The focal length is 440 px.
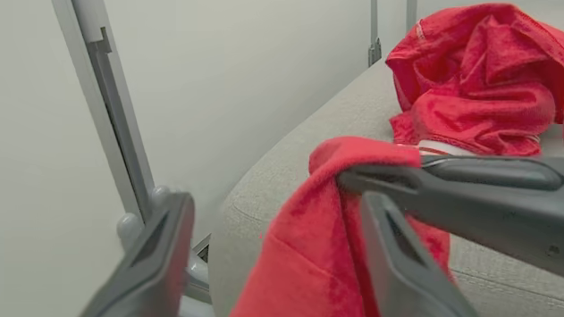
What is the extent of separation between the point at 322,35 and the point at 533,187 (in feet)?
3.632

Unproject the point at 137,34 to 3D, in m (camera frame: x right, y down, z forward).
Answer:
(-0.212, -0.182, 0.650)

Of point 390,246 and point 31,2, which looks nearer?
point 390,246

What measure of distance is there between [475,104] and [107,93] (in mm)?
476

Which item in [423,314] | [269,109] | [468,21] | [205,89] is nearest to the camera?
[423,314]

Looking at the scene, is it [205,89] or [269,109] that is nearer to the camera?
[205,89]

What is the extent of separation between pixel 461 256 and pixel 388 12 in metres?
1.305

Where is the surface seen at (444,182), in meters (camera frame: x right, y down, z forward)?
(0.052, 0.008, 0.138)

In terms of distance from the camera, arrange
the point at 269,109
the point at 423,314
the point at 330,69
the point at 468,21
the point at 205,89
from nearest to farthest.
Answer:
1. the point at 423,314
2. the point at 468,21
3. the point at 205,89
4. the point at 269,109
5. the point at 330,69

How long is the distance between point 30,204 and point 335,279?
501 millimetres

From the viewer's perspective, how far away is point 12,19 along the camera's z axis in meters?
0.488

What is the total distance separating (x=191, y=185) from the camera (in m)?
0.801

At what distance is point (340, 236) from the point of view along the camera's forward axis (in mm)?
147

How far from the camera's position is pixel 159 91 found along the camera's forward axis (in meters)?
0.703

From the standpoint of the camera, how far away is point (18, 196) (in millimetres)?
514

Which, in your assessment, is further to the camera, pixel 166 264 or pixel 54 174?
pixel 54 174

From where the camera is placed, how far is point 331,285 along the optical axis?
14.4 cm

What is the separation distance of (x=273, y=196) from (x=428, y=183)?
0.333 meters

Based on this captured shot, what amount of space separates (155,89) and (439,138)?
0.465 metres

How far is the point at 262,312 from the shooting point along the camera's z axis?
0.477 ft

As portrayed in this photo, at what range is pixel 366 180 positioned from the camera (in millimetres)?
145

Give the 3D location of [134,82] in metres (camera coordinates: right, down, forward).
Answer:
(-0.219, -0.113, 0.659)

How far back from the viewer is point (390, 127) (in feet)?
1.698
